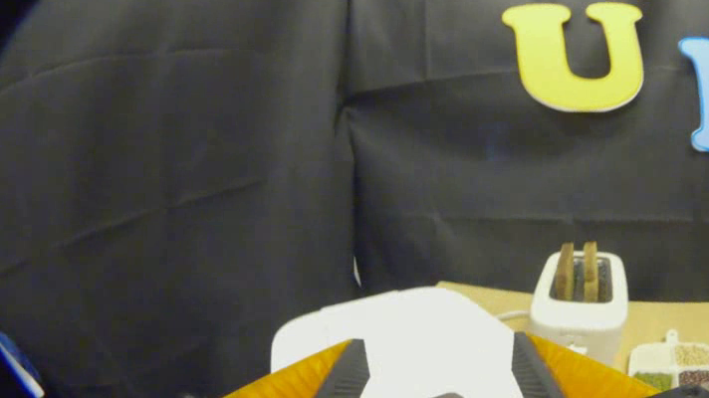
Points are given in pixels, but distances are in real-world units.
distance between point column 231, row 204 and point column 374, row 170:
44.4 centimetres.
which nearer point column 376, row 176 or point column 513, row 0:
Point column 513, row 0.
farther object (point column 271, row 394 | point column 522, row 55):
Point column 522, row 55.
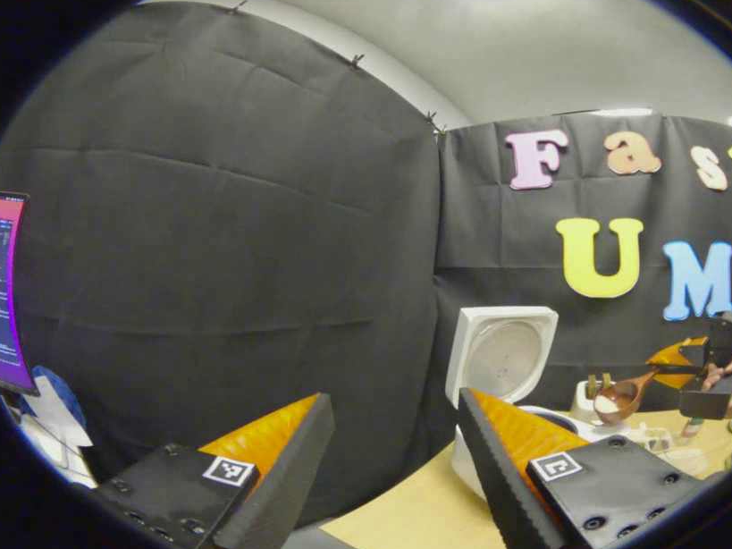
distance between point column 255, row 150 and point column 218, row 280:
38.6 centimetres.
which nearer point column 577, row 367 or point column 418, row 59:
Point column 577, row 367.
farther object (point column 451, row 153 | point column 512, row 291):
Point column 451, row 153.
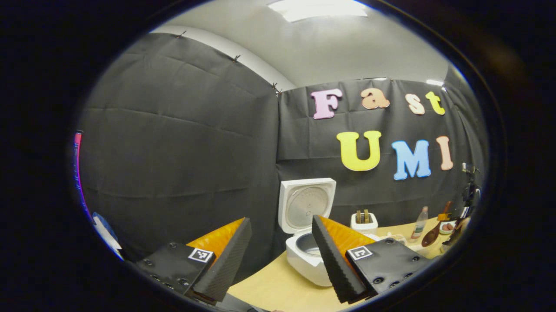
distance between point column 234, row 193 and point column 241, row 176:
14.4 centimetres.
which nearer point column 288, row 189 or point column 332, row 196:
Point column 288, row 189.
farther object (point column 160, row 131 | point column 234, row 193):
Point column 234, row 193.
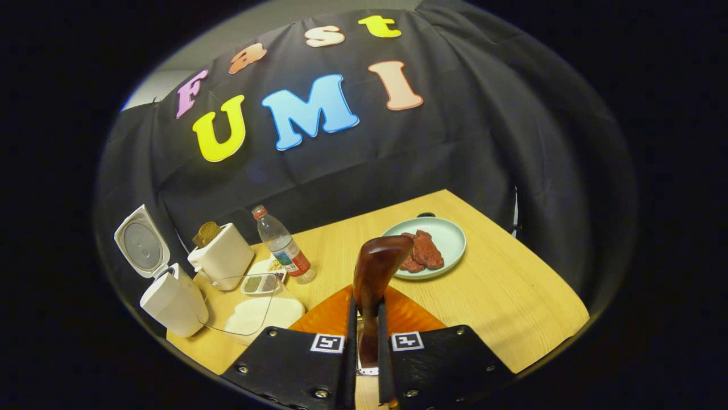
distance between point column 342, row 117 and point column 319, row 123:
9.3 centimetres.
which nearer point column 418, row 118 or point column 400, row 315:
Point column 400, row 315.
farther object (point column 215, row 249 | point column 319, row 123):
Point column 319, row 123.
